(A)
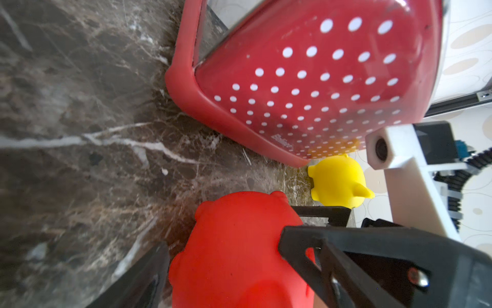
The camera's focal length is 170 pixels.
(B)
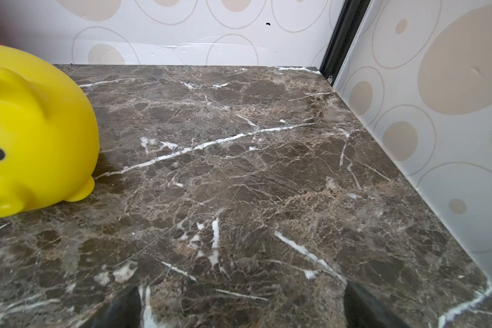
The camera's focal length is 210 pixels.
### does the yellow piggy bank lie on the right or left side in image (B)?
left

